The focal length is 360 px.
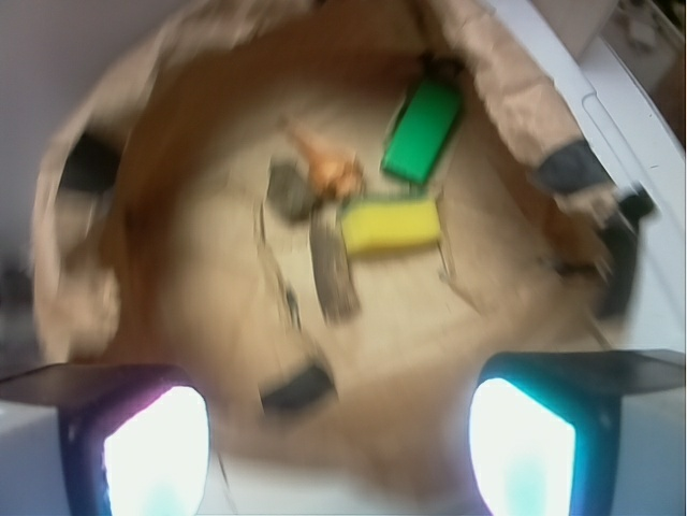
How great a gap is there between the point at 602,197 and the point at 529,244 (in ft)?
0.325

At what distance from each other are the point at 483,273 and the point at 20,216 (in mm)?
352

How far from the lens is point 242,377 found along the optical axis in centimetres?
22.6

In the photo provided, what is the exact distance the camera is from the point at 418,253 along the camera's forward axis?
22.3 cm

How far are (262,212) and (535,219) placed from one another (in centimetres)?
17.3

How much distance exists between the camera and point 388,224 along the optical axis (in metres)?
0.207

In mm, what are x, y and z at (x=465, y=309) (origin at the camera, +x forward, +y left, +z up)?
(213, -84, -28)

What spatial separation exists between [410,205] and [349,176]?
1.68 inches

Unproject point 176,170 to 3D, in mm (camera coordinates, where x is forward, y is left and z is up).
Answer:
(254, 109, 67)

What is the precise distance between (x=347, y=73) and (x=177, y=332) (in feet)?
0.695

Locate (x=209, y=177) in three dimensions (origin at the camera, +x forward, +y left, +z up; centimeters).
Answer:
(25.3, 8.4, 6.1)

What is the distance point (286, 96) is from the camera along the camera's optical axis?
0.245m

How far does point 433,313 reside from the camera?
0.215m

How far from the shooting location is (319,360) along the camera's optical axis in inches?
8.67

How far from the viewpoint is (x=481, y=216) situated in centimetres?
22.0

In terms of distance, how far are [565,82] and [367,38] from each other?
0.460ft

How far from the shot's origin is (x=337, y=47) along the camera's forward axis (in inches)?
8.29

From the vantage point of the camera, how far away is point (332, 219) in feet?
0.762
